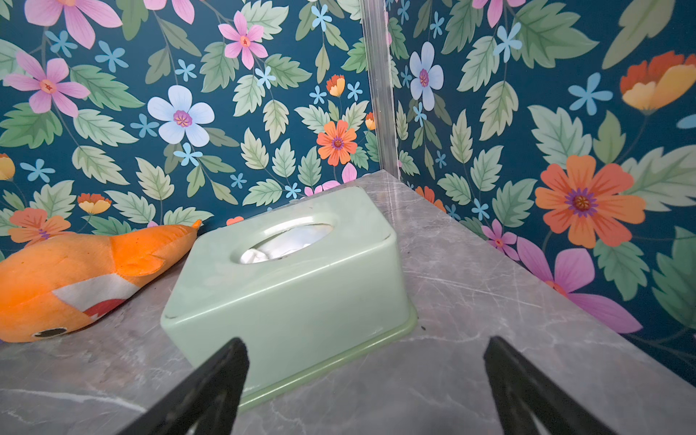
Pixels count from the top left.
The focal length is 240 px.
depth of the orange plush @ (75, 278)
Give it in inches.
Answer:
Roughly 10.3 inches
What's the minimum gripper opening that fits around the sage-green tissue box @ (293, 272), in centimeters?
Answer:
Roughly 16.6 centimeters
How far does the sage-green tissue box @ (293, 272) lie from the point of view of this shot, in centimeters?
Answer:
Roughly 17.4 centimeters
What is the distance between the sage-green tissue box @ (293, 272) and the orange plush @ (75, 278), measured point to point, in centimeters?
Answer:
Roughly 27.4 centimeters
